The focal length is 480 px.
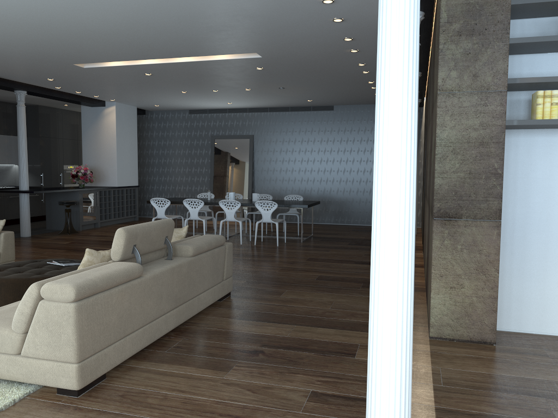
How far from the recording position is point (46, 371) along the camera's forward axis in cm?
296

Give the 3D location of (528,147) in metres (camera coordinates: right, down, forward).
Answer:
(2.09, -0.51, 4.05)

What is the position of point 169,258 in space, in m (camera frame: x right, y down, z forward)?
(-0.96, 0.43, 4.26)

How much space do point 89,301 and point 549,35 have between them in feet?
13.2

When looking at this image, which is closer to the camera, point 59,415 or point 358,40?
point 59,415

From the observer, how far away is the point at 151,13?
5008 mm

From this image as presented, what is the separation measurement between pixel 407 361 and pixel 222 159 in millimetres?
11357

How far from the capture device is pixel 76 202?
1016 cm

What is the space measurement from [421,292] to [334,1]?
3.28 metres

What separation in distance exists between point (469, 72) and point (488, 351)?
2167 millimetres

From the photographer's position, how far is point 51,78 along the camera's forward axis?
8713 mm

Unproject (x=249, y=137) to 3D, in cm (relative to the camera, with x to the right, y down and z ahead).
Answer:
(-77, -189, 1273)

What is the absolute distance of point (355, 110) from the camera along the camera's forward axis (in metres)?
12.0

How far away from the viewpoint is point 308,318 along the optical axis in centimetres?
452

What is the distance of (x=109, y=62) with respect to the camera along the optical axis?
763 cm

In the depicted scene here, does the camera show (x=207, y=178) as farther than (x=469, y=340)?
Yes

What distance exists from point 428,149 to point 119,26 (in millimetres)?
4079

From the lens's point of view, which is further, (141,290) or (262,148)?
(262,148)

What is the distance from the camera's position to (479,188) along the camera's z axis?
380 cm

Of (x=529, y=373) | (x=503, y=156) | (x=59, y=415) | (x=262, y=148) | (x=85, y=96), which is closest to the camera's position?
(x=59, y=415)

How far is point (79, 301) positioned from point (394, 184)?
2.07 metres

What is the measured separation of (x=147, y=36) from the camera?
5.90m

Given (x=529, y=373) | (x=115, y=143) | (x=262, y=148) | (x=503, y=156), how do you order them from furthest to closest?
1. (x=262, y=148)
2. (x=115, y=143)
3. (x=503, y=156)
4. (x=529, y=373)
